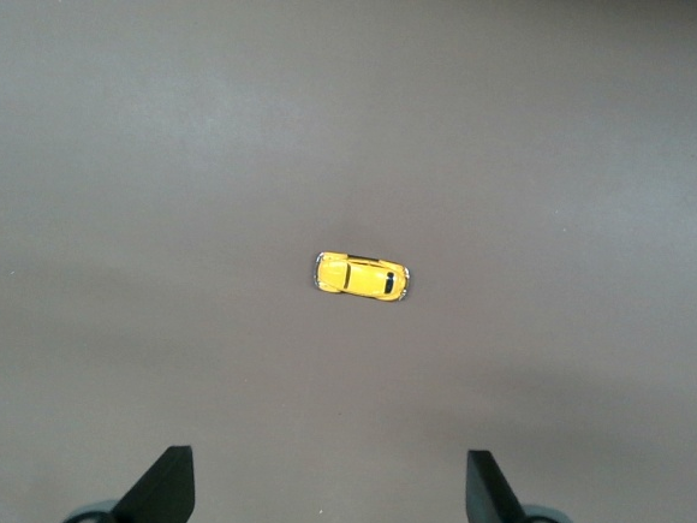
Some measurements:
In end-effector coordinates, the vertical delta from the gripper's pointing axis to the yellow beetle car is 3.5 cm up.
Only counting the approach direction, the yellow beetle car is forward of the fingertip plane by 38.6 cm.
